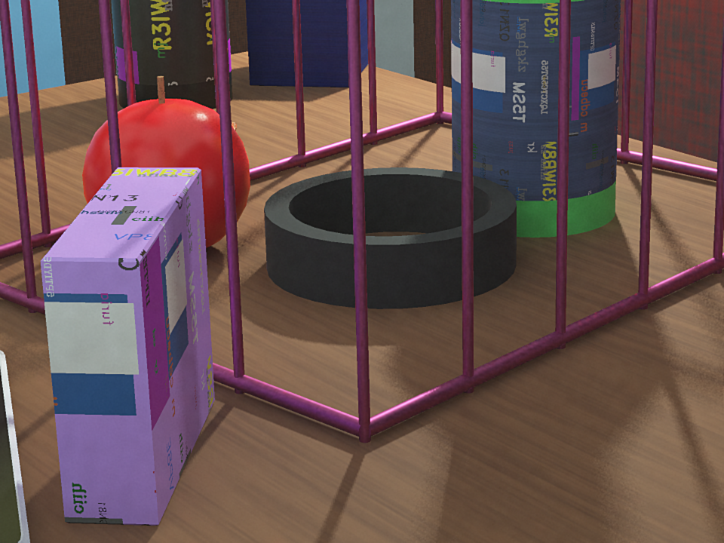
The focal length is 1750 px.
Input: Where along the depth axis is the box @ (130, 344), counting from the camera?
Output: 45.1 centimeters
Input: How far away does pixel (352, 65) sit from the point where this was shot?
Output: 47.6 centimeters
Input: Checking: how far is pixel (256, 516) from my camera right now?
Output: 47.3 centimeters
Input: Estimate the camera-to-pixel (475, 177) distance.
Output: 68.1 centimeters
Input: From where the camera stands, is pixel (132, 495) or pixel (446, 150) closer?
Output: pixel (132, 495)
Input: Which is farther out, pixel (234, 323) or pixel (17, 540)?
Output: pixel (234, 323)
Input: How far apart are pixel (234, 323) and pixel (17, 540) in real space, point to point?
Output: 11.9 centimeters
